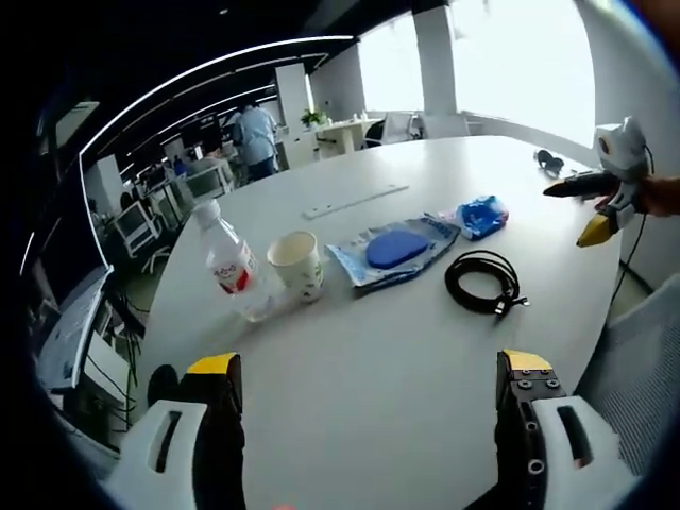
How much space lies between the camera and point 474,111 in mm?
1966

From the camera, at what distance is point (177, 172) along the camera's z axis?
2.186 meters

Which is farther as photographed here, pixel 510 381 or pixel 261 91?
pixel 261 91

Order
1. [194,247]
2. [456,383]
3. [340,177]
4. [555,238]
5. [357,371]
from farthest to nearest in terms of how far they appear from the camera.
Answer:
[340,177] > [194,247] > [555,238] > [357,371] > [456,383]

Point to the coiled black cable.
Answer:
[483,284]

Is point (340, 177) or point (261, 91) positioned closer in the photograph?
point (340, 177)

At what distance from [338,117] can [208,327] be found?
5708mm

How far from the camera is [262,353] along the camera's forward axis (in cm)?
25.0

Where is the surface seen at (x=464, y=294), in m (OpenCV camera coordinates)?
(0.135, 0.044, 0.272)

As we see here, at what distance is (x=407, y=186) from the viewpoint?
0.598 m

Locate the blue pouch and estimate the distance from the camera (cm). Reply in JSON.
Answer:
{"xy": [394, 252], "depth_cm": 35.4}

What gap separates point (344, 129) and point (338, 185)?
3.440 meters

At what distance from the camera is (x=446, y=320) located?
0.257m

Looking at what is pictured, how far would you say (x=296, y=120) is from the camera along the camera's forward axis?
4521mm

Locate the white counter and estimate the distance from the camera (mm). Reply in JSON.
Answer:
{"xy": [351, 350], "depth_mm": 245}

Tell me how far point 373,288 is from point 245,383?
0.215 m

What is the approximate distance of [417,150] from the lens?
0.952 metres

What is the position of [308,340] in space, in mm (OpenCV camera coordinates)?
(-66, 98, 262)

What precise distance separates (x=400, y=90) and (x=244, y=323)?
3.884 metres

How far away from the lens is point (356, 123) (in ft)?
9.546
